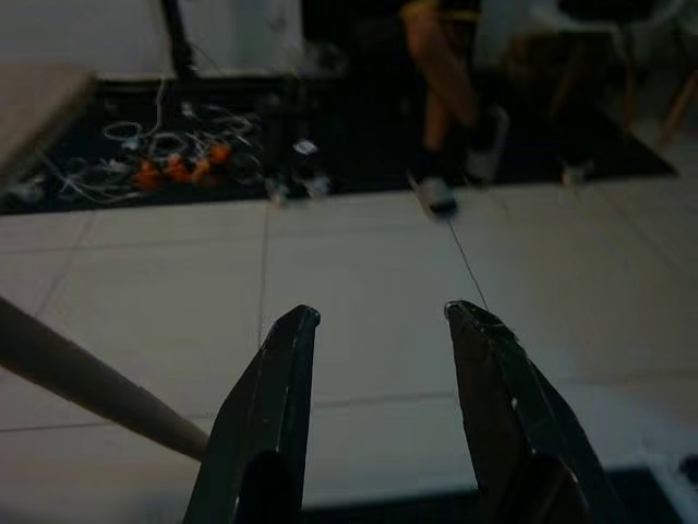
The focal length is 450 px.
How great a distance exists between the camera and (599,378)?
0.902 meters

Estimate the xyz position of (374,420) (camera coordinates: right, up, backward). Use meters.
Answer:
(0.037, -0.306, -0.860)

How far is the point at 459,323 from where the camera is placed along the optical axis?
0.103m

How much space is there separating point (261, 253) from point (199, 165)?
42.8 cm

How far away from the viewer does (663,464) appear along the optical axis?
77.5 centimetres

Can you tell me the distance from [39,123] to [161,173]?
118.3cm

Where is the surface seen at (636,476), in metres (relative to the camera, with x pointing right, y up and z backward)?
(0.475, -0.366, -0.763)

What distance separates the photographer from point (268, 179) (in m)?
1.293

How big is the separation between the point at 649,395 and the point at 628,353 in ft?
0.315

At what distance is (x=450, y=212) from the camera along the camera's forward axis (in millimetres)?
1299

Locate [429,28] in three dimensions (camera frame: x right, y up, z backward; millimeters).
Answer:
(176, 550, -1072)

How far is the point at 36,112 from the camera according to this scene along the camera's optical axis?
0.305m

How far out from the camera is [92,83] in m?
0.366

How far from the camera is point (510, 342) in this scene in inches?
3.45

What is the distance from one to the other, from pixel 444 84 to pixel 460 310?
47.21 inches

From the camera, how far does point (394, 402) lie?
88.2 cm
